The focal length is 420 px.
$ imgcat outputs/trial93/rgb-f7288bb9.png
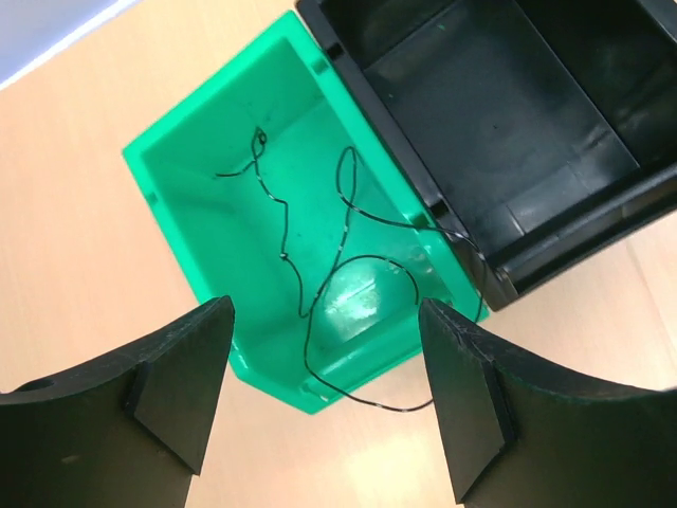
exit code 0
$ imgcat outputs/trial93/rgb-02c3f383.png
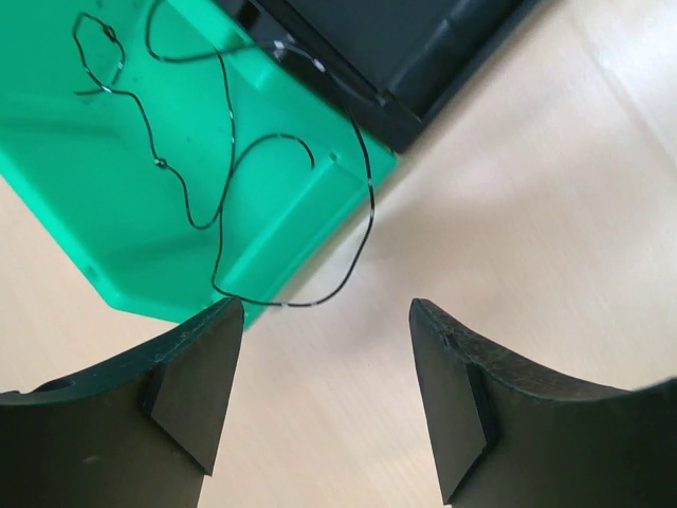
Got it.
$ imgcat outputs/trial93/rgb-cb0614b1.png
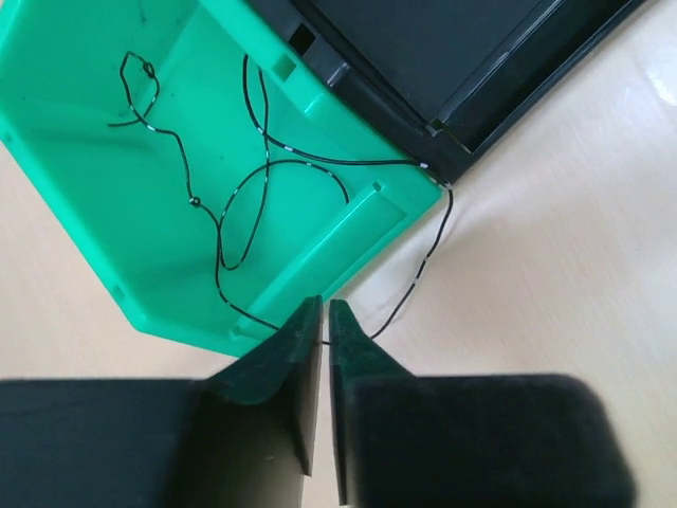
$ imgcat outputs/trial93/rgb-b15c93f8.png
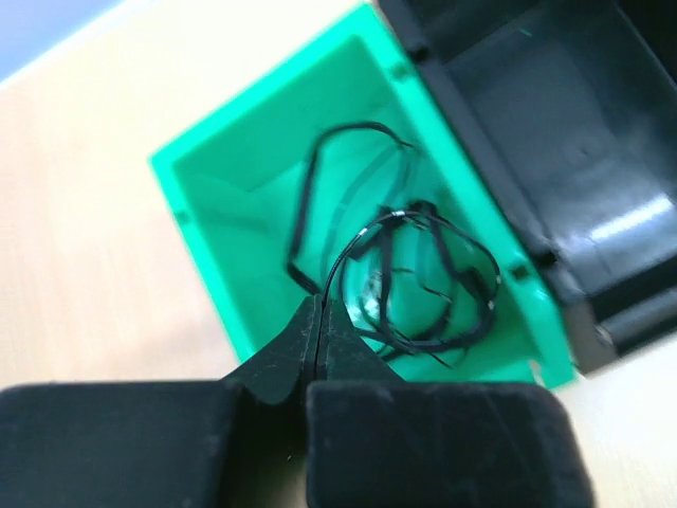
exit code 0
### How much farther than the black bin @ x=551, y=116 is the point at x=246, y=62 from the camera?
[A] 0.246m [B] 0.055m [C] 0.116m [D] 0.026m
[B]

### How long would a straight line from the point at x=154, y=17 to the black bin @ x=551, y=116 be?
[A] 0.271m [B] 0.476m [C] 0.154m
[A]

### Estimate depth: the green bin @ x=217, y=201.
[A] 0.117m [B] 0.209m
[B]

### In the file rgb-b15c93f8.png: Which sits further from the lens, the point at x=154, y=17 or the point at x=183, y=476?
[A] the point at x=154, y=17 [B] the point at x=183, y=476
[A]

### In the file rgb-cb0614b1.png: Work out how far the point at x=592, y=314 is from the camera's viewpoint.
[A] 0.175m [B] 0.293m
[A]

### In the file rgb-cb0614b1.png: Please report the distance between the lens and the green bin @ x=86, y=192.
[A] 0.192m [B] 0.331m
[A]

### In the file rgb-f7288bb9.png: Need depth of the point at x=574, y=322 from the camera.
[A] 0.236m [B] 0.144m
[A]

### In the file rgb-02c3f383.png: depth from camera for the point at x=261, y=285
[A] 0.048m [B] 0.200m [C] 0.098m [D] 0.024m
[B]

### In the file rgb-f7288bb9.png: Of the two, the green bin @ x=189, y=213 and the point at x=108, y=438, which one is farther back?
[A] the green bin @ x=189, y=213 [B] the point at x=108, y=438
[A]

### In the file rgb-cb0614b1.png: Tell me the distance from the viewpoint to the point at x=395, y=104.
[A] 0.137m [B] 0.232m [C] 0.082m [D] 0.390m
[A]

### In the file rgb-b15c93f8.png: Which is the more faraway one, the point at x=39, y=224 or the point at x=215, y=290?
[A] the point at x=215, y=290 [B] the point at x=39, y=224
[B]

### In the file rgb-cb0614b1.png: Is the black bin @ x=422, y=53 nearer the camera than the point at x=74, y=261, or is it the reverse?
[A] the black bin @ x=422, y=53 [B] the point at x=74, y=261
[A]

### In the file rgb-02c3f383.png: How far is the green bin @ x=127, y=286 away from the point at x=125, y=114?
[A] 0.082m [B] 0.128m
[B]

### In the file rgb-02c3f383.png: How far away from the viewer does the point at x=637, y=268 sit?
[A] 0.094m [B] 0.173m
[B]

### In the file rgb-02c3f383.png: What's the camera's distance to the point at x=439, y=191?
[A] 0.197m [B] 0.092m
[A]

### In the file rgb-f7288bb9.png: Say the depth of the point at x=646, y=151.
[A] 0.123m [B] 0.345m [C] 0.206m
[C]

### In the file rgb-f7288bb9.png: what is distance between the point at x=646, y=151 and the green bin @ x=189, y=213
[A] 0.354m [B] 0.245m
[B]

